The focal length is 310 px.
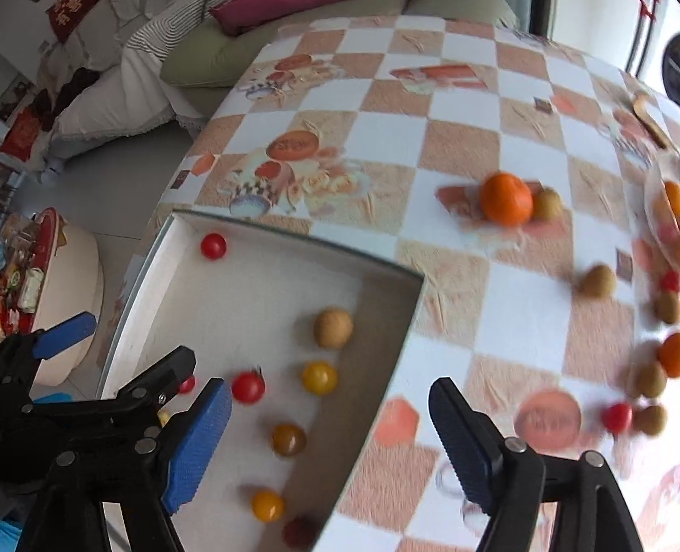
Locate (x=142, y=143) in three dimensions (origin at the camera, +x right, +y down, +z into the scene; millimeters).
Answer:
(-1094, -780, 1360)

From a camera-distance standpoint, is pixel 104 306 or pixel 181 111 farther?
pixel 104 306

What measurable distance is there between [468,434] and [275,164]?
256 mm

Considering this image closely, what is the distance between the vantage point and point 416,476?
0.503ft

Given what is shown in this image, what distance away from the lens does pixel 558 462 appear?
61mm

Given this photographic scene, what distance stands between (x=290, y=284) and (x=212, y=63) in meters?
0.788

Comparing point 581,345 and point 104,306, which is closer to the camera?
point 581,345

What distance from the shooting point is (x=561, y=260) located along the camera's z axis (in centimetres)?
17.8

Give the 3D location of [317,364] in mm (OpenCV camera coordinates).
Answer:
(-13, 51, 172)

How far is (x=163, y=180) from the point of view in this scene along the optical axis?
117.4cm

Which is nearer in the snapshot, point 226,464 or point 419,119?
point 226,464

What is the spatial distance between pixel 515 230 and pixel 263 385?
202 millimetres

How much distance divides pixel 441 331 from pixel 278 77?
34.7 cm

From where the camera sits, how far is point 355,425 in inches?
6.66

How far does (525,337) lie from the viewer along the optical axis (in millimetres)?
168

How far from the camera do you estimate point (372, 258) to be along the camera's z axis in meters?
0.174

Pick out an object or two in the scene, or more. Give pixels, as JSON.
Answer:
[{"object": "white tray", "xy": [407, 312]}]

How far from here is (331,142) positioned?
0.844 ft
